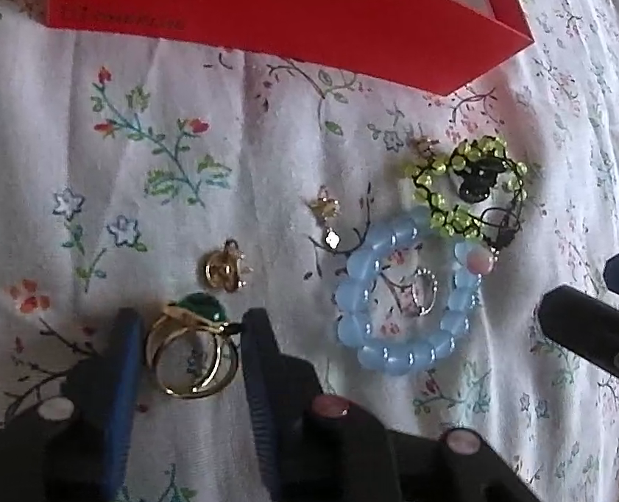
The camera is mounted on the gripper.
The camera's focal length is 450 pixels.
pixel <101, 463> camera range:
7cm.
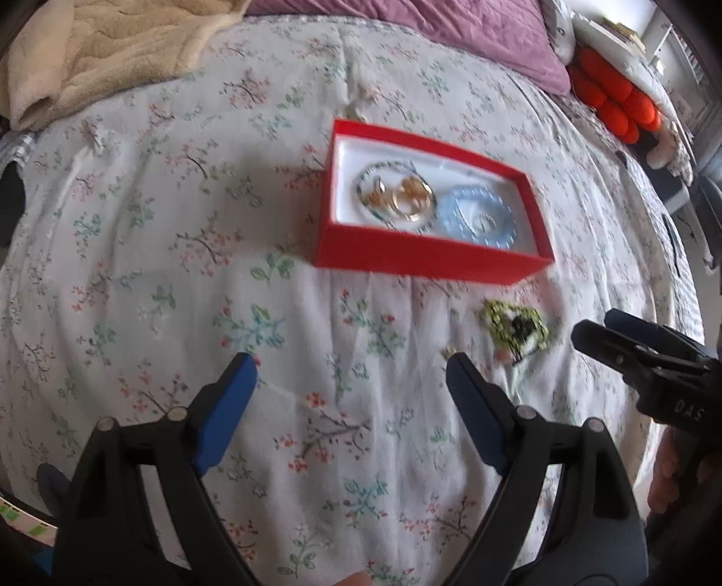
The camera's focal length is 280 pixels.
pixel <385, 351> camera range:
18cm.
